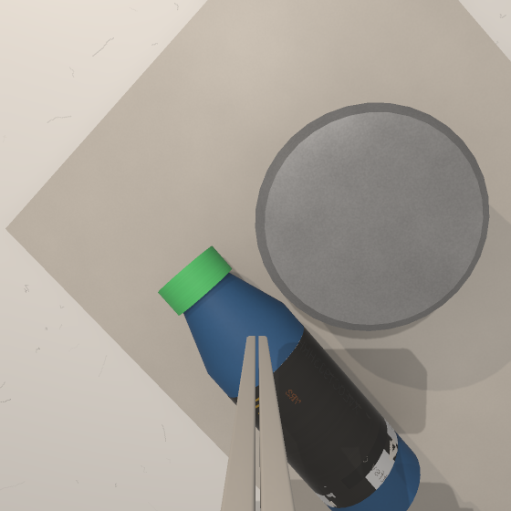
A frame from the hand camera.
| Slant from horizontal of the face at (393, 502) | 21° |
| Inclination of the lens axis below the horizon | 79° |
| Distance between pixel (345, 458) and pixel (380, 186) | 4.1 inches |
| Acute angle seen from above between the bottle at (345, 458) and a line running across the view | 49° |
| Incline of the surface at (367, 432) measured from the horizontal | 49° |
